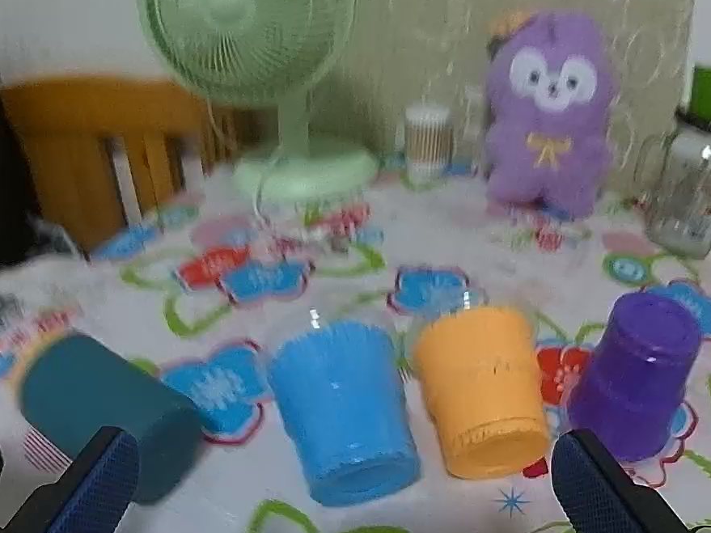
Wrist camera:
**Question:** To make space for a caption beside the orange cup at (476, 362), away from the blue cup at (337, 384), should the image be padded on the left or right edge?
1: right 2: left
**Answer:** 1

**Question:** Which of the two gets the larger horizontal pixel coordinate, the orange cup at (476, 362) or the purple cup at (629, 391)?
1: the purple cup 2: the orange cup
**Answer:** 1

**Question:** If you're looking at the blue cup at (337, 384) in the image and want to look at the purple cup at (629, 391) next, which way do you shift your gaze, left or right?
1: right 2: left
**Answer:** 1

